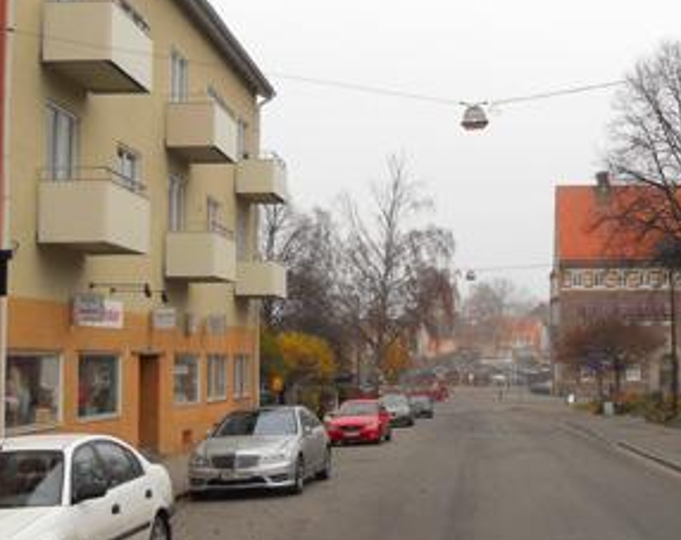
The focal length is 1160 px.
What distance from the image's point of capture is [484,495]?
1733 centimetres

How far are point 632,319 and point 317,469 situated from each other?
41529 millimetres

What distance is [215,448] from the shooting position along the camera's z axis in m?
18.6

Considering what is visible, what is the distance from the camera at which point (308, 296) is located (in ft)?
193

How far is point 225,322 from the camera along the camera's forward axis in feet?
102

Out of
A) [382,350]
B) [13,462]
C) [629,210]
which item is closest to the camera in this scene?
[13,462]

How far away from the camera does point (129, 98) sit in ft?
76.7

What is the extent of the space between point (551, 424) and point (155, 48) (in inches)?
1061

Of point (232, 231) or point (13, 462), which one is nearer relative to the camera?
point (13, 462)

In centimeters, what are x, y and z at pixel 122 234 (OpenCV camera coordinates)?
(-357, -59, 1949)

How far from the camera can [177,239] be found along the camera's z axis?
2598 cm

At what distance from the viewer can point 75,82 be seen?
66.1 feet

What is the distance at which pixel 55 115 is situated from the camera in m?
19.9

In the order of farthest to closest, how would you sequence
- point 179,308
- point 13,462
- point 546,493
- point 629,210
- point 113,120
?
1. point 629,210
2. point 179,308
3. point 113,120
4. point 546,493
5. point 13,462

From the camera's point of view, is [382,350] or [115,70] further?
[382,350]

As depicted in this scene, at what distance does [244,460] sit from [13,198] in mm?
5313

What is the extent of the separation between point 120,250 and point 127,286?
3137mm

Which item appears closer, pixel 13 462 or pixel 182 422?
pixel 13 462

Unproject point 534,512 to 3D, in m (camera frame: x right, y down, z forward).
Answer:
(2.53, 3.16, 14.96)

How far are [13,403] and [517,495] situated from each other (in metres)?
7.73

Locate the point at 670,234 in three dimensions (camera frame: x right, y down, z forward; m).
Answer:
(12.00, -1.30, 41.35)

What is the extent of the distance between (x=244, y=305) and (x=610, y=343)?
28886 mm

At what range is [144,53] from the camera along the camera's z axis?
68.1ft
